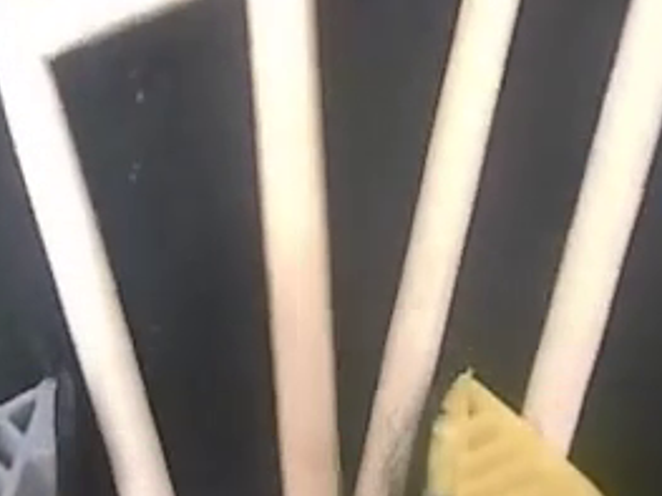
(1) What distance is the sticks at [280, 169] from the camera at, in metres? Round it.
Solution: I'd estimate 0.12 m.
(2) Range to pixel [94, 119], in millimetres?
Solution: Close to 121 mm.
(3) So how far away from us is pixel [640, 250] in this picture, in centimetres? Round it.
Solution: Somewhere near 13 cm.
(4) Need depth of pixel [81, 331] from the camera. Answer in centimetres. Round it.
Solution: Depth: 12 cm.
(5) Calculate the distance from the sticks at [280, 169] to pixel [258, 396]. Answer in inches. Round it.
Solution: Around 1 in, point to point.
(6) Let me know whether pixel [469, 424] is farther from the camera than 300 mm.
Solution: No
